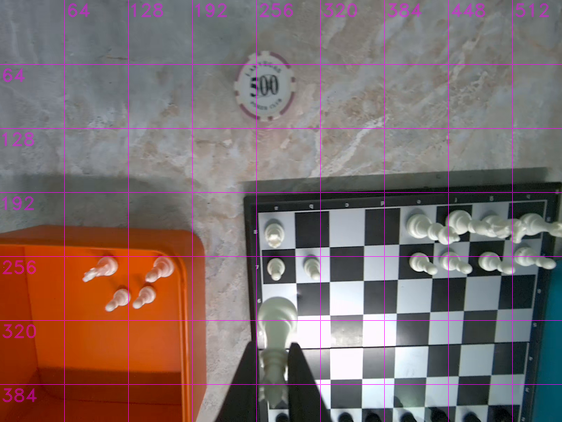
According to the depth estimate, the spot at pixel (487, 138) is two hundred twenty-eight millimetres from the camera.
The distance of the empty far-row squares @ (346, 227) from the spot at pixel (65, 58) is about two hundred ninety-three millimetres.
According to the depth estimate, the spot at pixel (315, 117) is two hundred twenty-two millimetres from the camera.
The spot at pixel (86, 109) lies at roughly two hundred fifteen millimetres from the camera.
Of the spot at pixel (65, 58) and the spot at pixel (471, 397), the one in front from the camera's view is the spot at pixel (65, 58).
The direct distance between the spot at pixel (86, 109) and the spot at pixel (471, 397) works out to four hundred fifty-seven millimetres.
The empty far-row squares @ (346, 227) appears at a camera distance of two hundred eighteen millimetres.
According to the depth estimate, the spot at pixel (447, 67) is two hundred twenty millimetres from the camera.
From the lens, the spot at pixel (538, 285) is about two hundred twenty-nine millimetres away.
